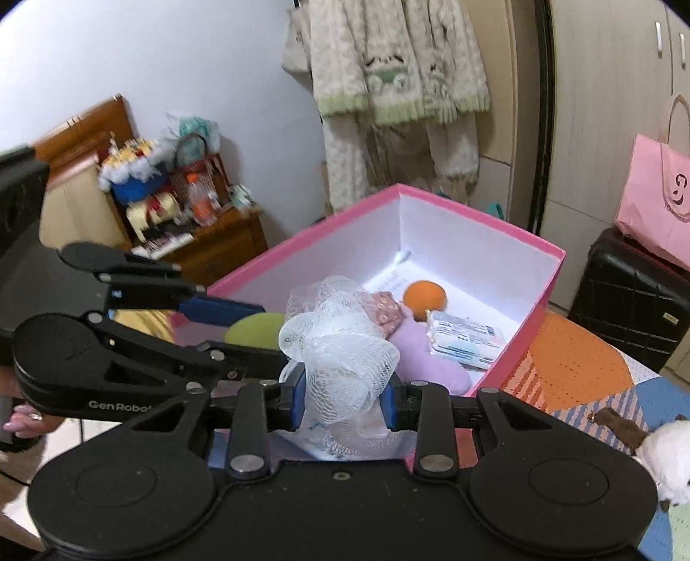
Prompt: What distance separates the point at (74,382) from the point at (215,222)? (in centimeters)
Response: 98.3 centimeters.

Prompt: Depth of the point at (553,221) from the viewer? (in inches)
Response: 33.0 inches.

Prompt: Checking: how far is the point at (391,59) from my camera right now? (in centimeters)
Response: 64.8 centimeters.

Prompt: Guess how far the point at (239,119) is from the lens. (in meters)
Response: 1.127 meters.

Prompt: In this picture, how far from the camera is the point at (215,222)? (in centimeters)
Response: 97.0 centimeters.

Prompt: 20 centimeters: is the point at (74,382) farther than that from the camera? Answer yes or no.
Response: No.

